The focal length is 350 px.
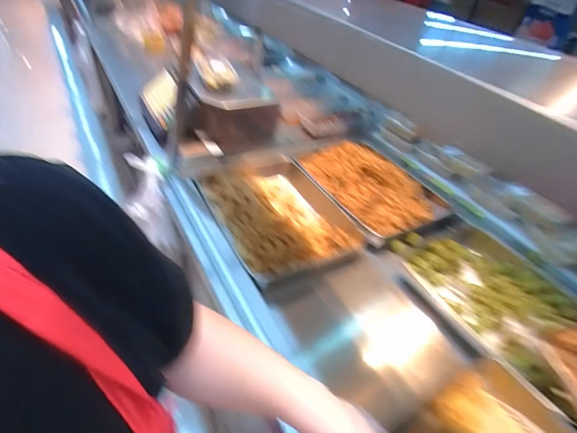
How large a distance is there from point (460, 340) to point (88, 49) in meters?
2.140

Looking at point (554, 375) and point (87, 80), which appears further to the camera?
point (87, 80)

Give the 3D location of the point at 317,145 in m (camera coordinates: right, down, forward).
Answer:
(0.097, -0.237, 1.167)

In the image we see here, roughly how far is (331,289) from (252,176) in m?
0.400

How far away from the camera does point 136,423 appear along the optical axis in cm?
19.2

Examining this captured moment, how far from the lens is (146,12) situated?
5.361 ft

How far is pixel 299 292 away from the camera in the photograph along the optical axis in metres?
0.816

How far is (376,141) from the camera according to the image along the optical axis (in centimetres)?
125.0

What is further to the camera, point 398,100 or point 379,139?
point 398,100

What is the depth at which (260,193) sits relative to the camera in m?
0.971

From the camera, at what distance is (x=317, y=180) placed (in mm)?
1031

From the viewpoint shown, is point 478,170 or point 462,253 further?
point 478,170

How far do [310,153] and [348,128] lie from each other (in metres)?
0.229

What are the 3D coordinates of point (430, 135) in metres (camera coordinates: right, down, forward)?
(0.477, -0.273, 1.189)

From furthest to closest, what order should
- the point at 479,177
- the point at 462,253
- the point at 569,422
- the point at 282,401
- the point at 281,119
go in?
the point at 281,119, the point at 479,177, the point at 462,253, the point at 569,422, the point at 282,401

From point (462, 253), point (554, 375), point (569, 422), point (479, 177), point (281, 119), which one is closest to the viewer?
point (569, 422)

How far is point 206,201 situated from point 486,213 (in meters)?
0.803

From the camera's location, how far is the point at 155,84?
112.5 cm

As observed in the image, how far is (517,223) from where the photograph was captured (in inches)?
39.40

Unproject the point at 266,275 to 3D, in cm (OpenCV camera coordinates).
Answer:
(-4.6, 12.7, 75.0)

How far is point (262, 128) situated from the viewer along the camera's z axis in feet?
3.804

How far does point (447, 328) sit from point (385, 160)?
564mm

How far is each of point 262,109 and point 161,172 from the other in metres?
0.374
